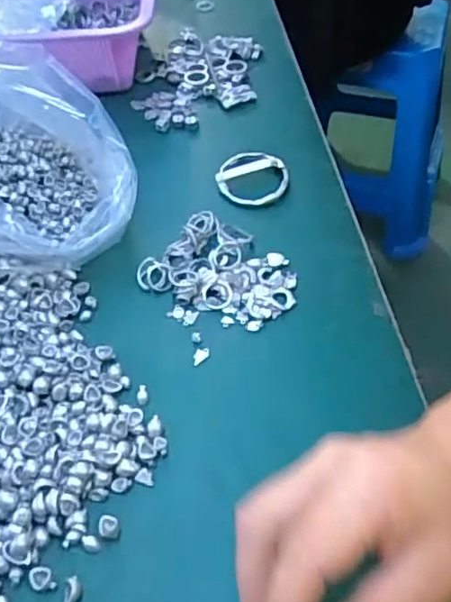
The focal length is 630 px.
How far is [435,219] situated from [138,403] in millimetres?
1115

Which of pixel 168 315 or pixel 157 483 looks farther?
pixel 168 315

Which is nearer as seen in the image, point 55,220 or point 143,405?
point 143,405

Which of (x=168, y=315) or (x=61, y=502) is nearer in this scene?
(x=61, y=502)

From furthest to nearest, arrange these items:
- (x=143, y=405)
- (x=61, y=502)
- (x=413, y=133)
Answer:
1. (x=413, y=133)
2. (x=143, y=405)
3. (x=61, y=502)

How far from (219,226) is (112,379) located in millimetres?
148

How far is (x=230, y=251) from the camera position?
18.44 inches

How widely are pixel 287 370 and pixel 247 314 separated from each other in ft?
0.163

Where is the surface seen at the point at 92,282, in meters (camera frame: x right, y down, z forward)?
(-0.097, -0.014, 0.460)

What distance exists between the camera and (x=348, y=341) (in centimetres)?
41.8

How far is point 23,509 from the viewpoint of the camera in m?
0.344

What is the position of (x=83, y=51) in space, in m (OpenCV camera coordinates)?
(-0.131, -0.229, 0.568)

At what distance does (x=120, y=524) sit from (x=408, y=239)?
3.649 feet

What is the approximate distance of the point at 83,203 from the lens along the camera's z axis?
0.483 m

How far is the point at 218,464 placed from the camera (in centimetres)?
37.0

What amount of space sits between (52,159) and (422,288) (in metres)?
0.987

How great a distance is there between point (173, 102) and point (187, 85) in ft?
0.095

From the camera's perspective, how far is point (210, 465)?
0.369 meters

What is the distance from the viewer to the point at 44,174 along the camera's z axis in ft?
1.573

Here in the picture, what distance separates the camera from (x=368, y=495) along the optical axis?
0.236 metres

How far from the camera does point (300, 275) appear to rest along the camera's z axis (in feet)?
1.477

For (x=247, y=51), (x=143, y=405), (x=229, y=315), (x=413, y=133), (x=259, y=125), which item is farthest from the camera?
(x=413, y=133)

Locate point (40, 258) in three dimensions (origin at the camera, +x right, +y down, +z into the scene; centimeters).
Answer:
(-13.3, -3.1, 45.6)
